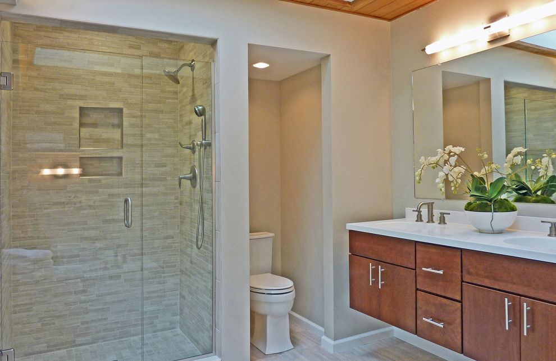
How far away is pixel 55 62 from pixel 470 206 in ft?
8.08

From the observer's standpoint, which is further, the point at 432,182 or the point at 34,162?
the point at 432,182

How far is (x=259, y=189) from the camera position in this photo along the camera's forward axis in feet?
12.3

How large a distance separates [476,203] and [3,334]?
8.72 ft

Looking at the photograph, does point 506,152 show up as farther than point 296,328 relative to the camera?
No

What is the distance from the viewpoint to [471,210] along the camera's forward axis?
2.40 m

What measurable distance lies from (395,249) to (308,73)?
165cm

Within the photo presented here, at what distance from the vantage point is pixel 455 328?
216cm

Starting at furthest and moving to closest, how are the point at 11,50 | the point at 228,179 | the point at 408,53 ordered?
the point at 408,53 > the point at 228,179 > the point at 11,50

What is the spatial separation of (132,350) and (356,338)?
1.58 metres

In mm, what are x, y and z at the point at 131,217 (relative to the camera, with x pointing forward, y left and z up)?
(2469, 865, -217)

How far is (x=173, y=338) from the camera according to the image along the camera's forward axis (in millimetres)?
2570

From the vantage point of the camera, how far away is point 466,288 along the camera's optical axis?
211cm

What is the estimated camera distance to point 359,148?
10.3 feet

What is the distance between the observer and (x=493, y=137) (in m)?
2.57

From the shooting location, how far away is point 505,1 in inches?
98.3

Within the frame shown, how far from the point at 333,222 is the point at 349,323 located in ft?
2.51

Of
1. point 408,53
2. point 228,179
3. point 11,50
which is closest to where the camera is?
point 11,50

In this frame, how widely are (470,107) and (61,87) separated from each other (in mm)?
2467

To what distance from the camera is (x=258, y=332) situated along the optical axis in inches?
122

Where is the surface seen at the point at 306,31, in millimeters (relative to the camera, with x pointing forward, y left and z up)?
(2922, -202, 1039)

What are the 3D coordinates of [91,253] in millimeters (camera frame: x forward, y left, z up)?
(2381, 1065, -415)
